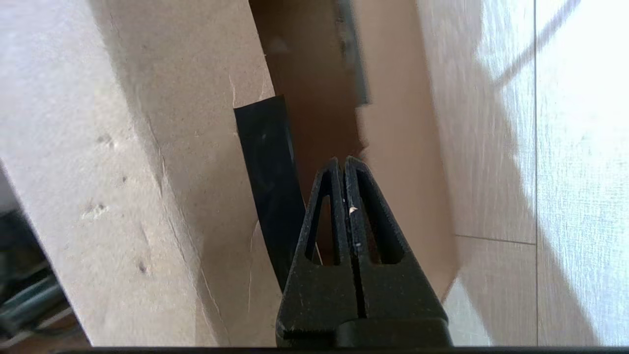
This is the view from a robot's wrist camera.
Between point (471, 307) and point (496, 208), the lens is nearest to point (496, 208).
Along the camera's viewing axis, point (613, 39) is 19 centimeters out.
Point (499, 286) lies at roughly 31 centimeters from the camera.
